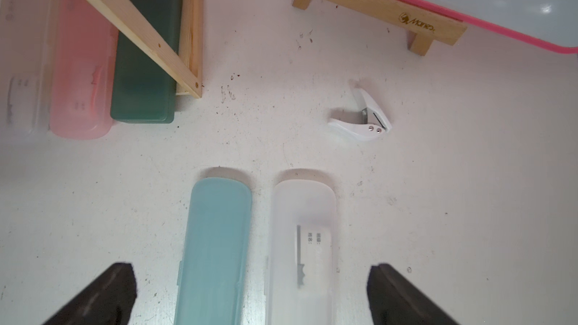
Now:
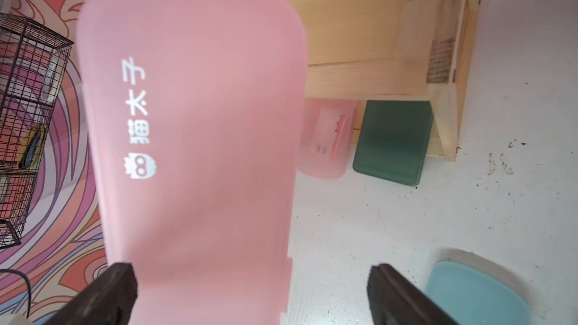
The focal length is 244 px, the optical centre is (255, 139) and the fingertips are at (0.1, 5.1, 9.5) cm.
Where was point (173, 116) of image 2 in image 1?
out of view
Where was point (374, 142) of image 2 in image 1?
[128, 87]
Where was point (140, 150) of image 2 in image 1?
out of view
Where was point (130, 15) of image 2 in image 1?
out of view
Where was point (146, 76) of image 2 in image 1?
out of view
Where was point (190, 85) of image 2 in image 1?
out of view
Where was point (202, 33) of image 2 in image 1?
out of view
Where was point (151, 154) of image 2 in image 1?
out of view
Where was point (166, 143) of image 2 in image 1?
out of view
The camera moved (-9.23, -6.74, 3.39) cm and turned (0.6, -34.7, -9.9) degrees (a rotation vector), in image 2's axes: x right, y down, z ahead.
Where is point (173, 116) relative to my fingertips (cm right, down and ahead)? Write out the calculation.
In image 1: out of view, so can't triangulate
Depth ~ 8.9 cm
Right of the camera = (x - centre x) * depth / focal length = (173 - 255) * 8.9 / 244 = -3.0 cm
Down from the camera = (y - centre y) * depth / focal length = (116 - 139) * 8.9 / 244 = -0.8 cm
From the fingertips = (right, down, depth) - fingertips = (-3.0, -0.8, 8.9) - (0.1, 5.1, 9.5) = (-3.1, -5.9, -0.6) cm
Between the fingers? no
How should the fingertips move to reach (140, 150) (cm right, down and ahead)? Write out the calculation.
In image 1: out of view, so can't triangulate
Depth ~ 9.3 cm
Right of the camera = (x - centre x) * depth / focal length = (140 - 255) * 9.3 / 244 = -4.4 cm
Down from the camera = (y - centre y) * depth / focal length = (150 - 139) * 9.3 / 244 = 0.4 cm
From the fingertips = (right, down, depth) - fingertips = (-4.4, 0.4, 9.3) - (0.1, 5.1, 9.5) = (-4.5, -4.7, -0.2) cm
Between the fingers? no
